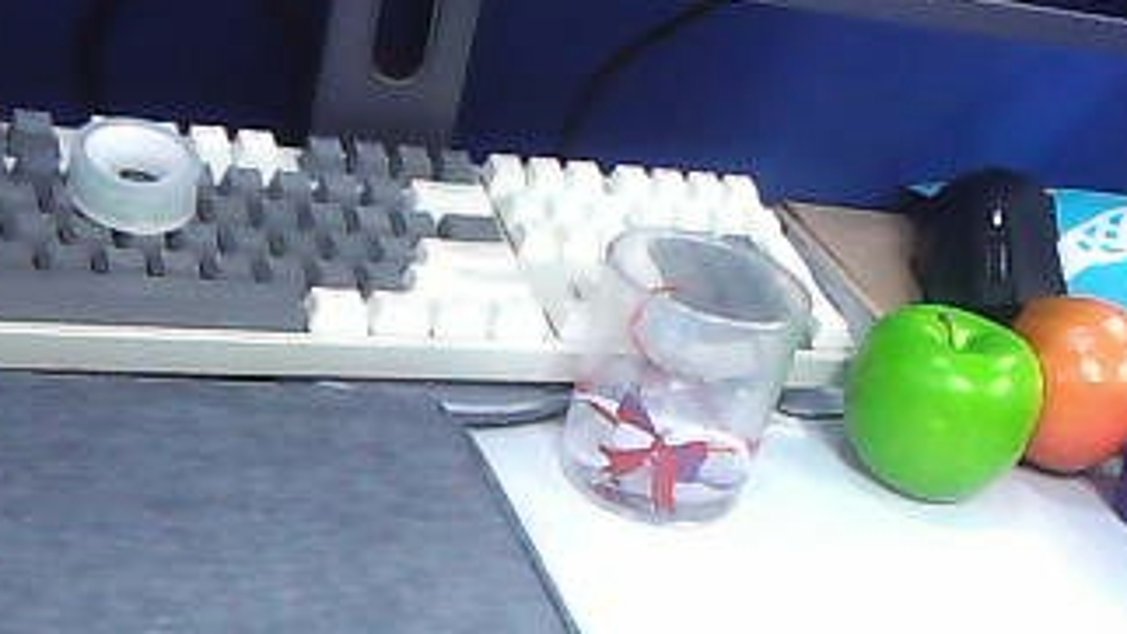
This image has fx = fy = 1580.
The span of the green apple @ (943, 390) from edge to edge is 8 cm.
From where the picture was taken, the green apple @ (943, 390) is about 63 cm away.
